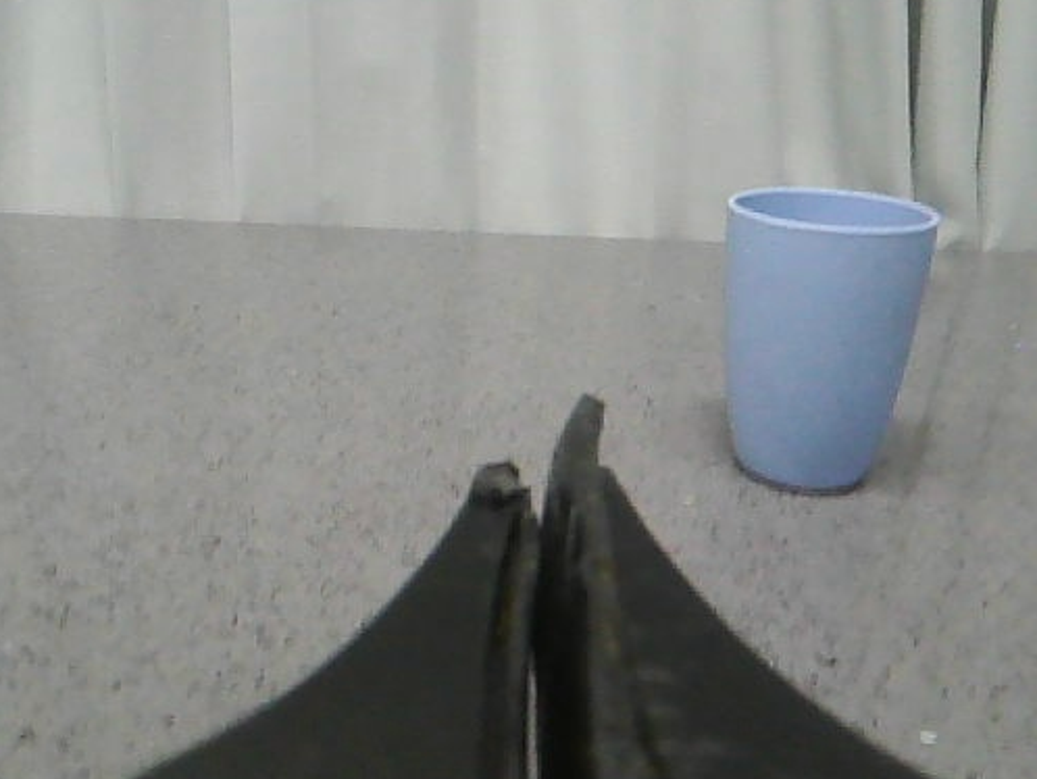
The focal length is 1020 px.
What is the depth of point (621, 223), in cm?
80.1
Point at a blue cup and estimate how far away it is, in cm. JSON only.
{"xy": [829, 263], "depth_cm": 35.8}
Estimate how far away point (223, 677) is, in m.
0.278
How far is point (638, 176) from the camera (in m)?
0.788
